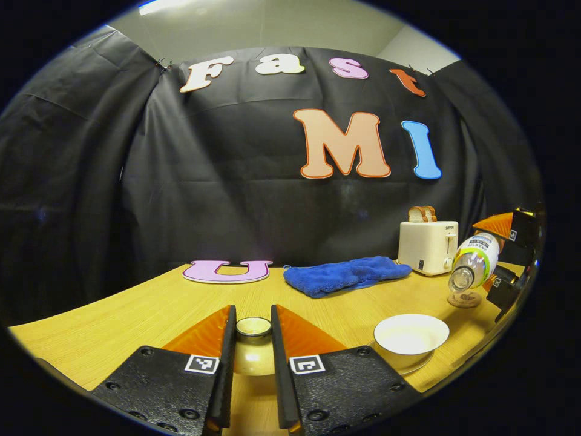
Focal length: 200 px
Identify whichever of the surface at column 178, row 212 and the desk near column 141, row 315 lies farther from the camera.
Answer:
surface at column 178, row 212
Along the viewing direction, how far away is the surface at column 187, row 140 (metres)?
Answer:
0.618
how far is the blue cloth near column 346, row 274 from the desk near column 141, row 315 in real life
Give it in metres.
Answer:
0.414
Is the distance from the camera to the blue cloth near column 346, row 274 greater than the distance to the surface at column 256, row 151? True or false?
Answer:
False.
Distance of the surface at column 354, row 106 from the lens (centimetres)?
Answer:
65.2
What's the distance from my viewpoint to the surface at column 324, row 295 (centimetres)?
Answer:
37.2
